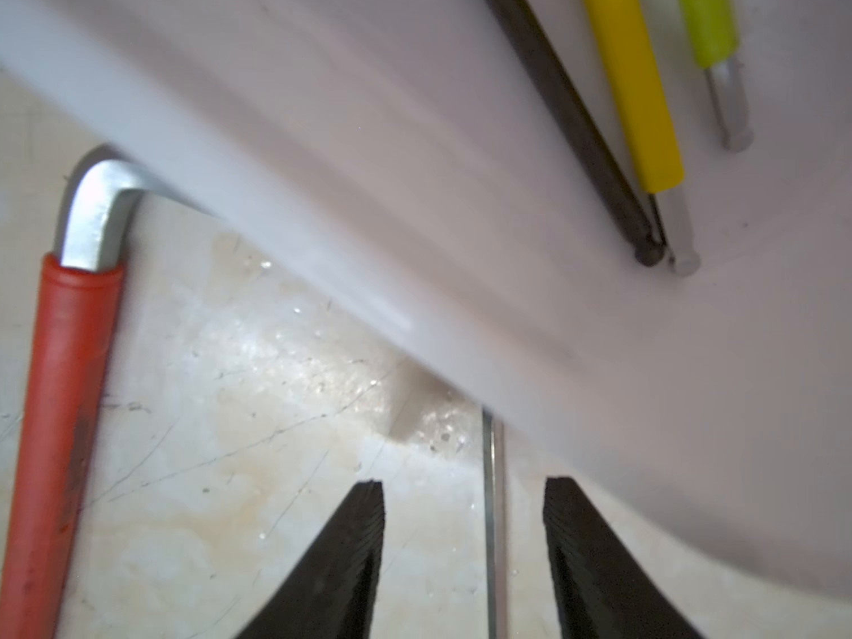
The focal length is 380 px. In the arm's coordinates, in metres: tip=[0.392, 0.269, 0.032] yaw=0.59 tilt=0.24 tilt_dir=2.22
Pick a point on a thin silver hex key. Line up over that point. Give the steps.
Thin silver hex key: pixel (491, 518)
Where the gripper would land: (459, 462)
Offset right in the picture ~ 0.010 m
Offset up in the picture ~ -0.019 m
Picture right, in the arm's axes = (cos(yaw), sin(yaw)) = (cos(0.59), sin(0.59)) = (0.831, 0.556)
Picture up, in the arm's axes = (-sin(yaw), cos(yaw)) = (-0.556, 0.831)
Move = offset right * picture right + offset up * picture up = 0.010 * (0.831, 0.556) + (-0.019) * (-0.556, 0.831) = (0.019, -0.010) m
New position = tip + move = (0.392, 0.269) + (0.019, -0.010) = (0.411, 0.259) m
Distance to move = sqrt(0.019**2 + (-0.010)**2) = 0.021 m
Already lined up (within 0.02 m)? 0.021 >= 0.02, so no
